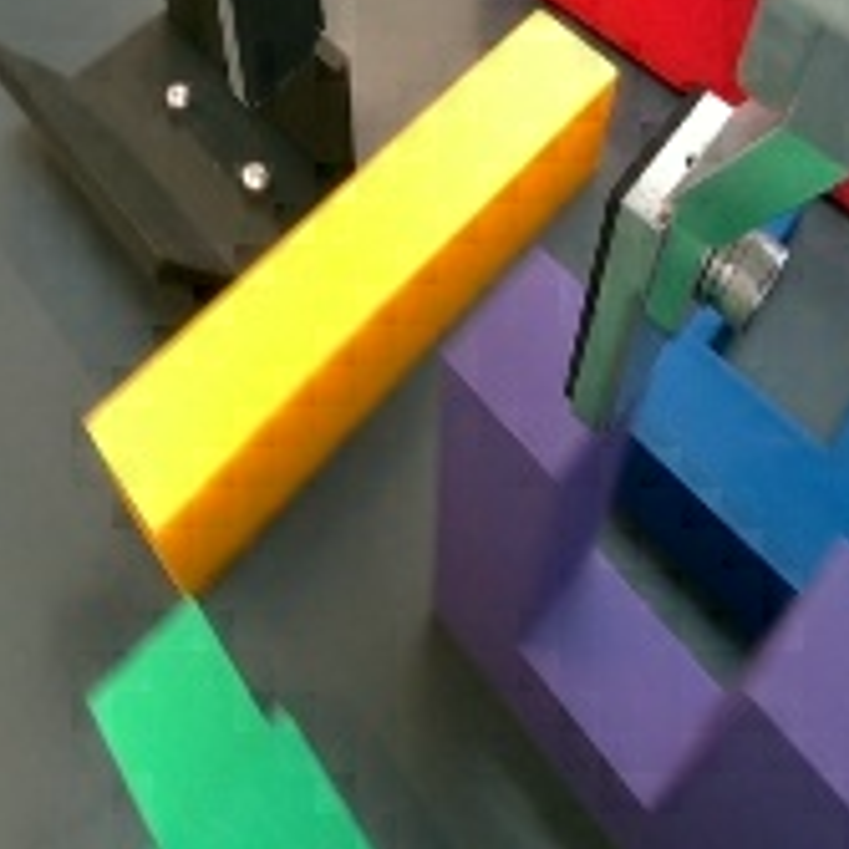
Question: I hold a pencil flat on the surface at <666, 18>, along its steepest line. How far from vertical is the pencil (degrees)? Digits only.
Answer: 0

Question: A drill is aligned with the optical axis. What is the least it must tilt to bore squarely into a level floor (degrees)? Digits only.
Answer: 30

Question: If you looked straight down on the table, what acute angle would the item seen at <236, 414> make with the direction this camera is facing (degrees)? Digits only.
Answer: 46

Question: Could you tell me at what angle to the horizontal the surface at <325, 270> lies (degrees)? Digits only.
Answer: 0

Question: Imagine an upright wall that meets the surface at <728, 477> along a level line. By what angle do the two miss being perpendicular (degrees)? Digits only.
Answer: 1

